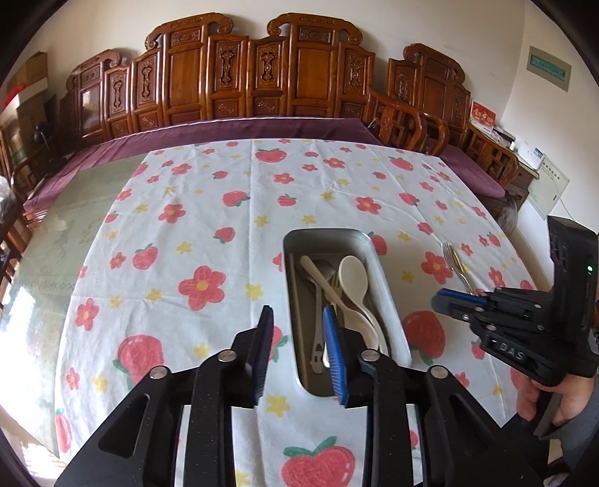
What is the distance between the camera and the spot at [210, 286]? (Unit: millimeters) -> 300
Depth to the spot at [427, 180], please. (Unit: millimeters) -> 560
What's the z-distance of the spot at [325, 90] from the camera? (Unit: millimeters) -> 1022
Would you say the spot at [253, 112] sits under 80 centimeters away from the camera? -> no
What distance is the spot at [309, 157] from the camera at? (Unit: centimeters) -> 55.0
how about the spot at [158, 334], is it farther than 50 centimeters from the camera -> no
